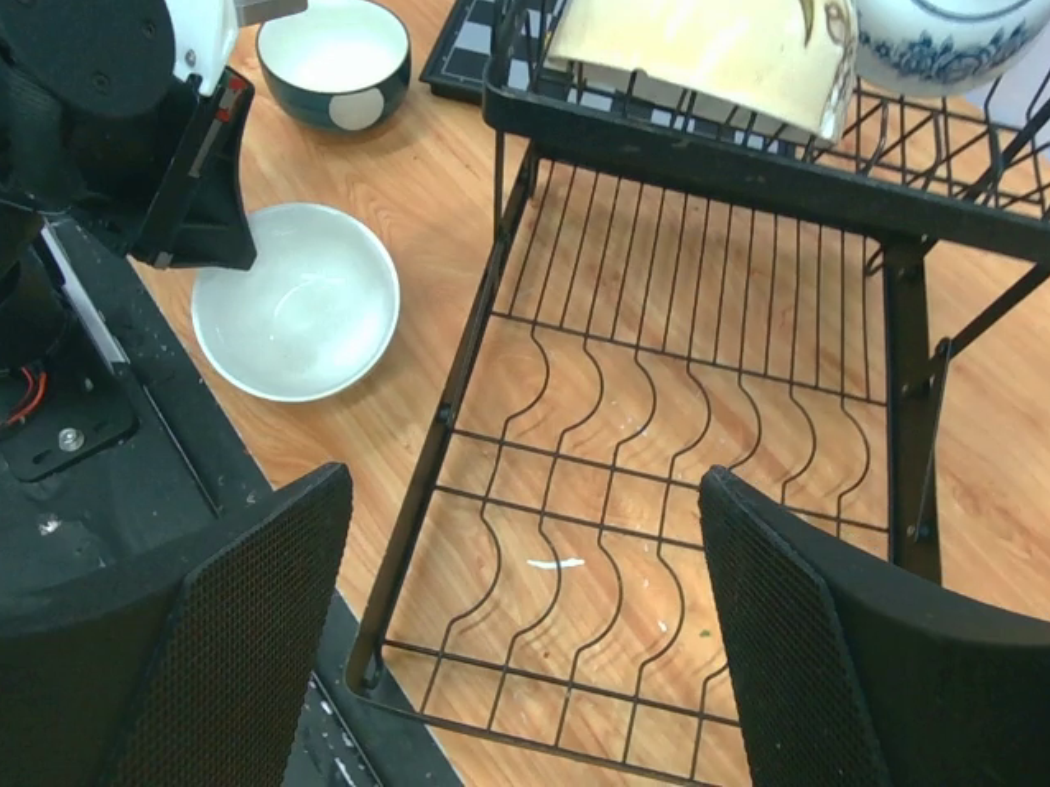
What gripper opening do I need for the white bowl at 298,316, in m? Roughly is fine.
Around 0.12 m across.
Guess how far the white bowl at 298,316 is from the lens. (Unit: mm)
Around 443 mm.
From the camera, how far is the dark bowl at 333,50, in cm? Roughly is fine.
Roughly 56 cm.
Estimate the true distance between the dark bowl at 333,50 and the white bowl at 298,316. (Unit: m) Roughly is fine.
Roughly 0.26 m in a straight line.
